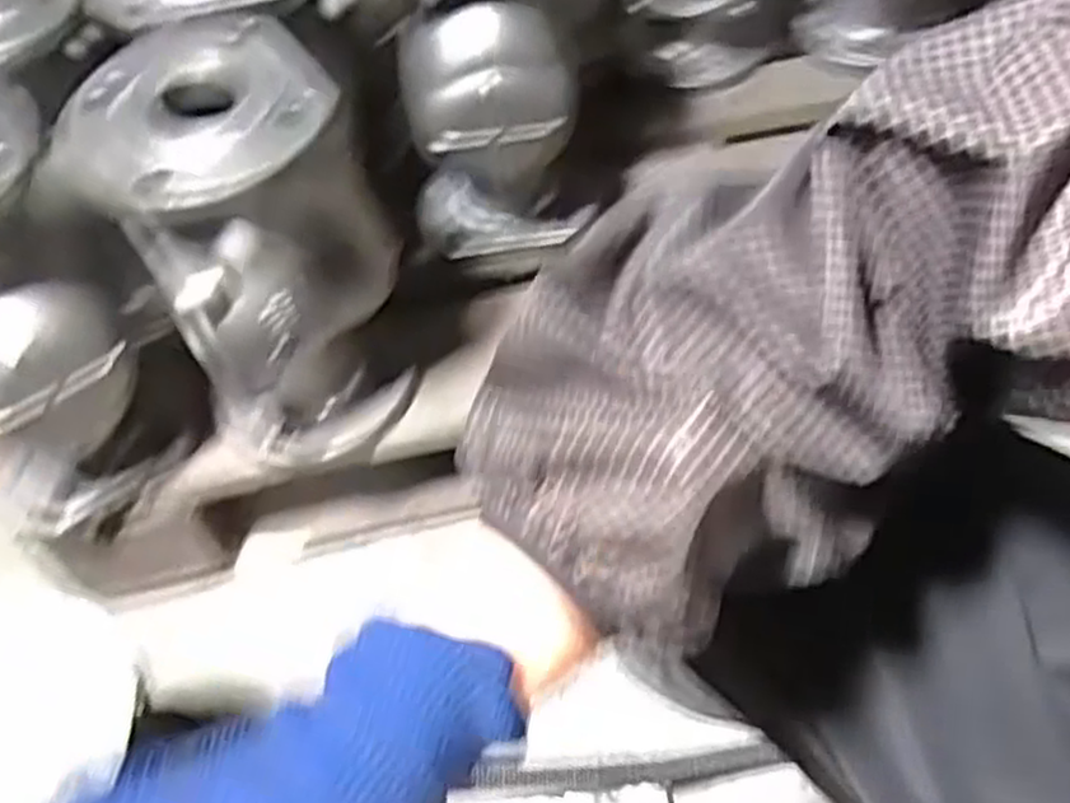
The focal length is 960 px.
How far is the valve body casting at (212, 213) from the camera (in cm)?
68.2
